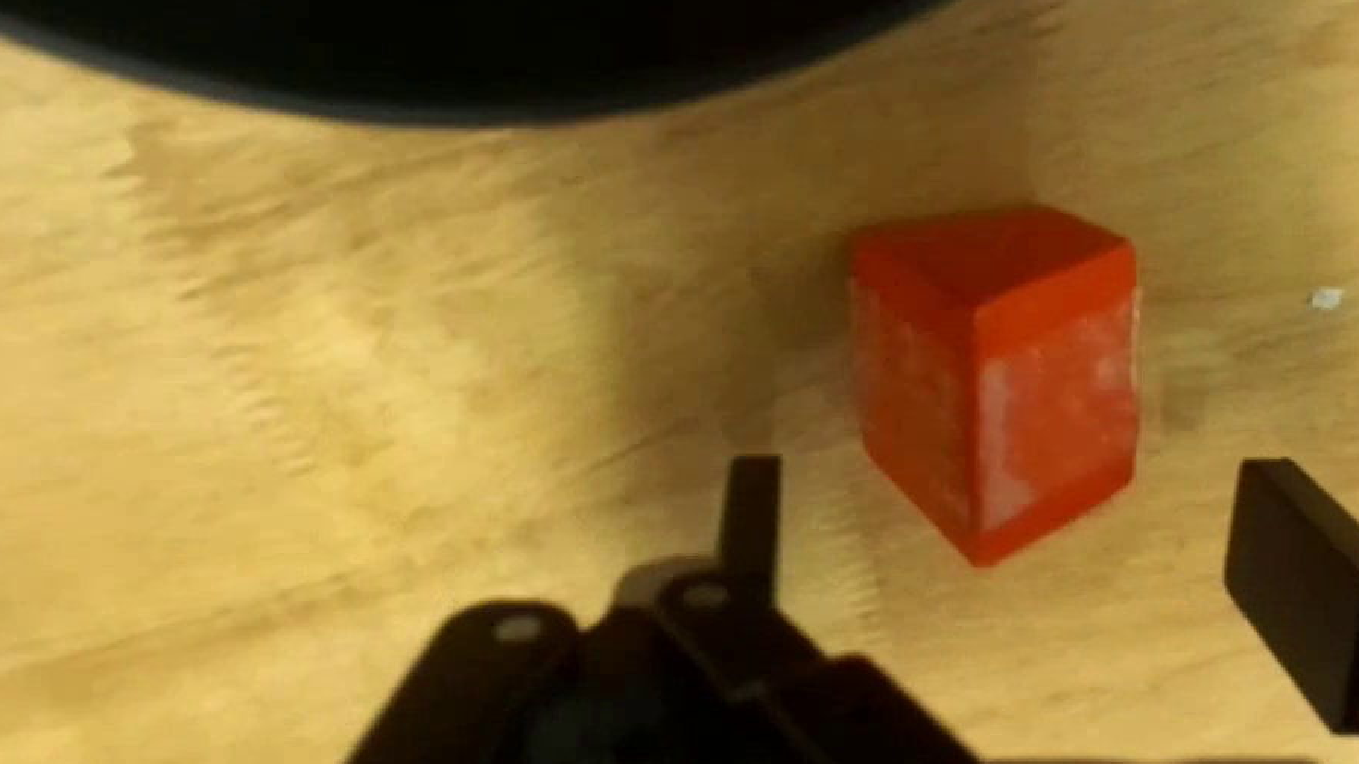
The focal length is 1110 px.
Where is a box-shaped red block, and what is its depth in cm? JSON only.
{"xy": [991, 292], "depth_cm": 14.2}
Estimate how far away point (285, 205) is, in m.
0.161
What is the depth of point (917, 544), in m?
0.201
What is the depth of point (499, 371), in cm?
17.6
